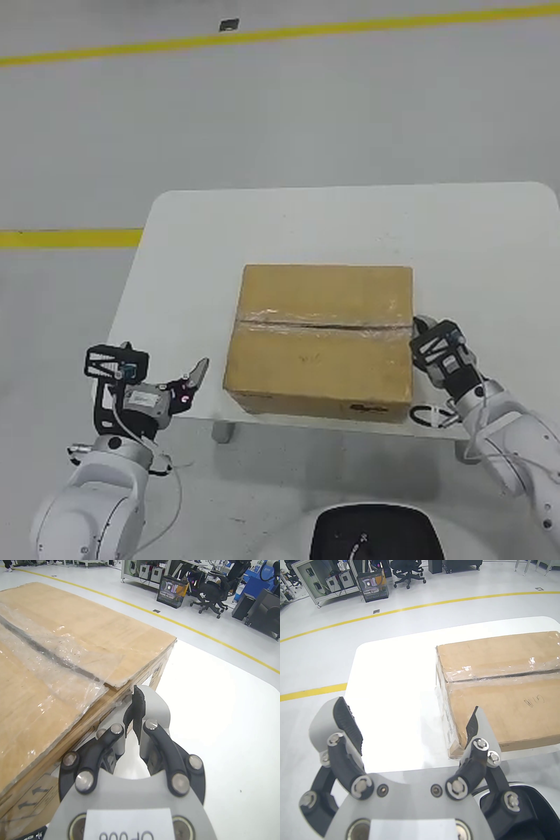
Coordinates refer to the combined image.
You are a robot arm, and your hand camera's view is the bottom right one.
Question: What is the distance between the camera and the point at [443, 740] in feet? Round it.
Answer: 1

Question: Which has the lower depth value, the point at [522, 712] or the point at [350, 615]?
Answer: point at [522, 712]

Question: Depth to the point at [426, 572], please. Answer in feet. Round it.
Answer: 10

Question: Distance to the point at [355, 600] exceeds distance to the box at pixel [510, 687] by how much in feet? Round it.
Answer: 8

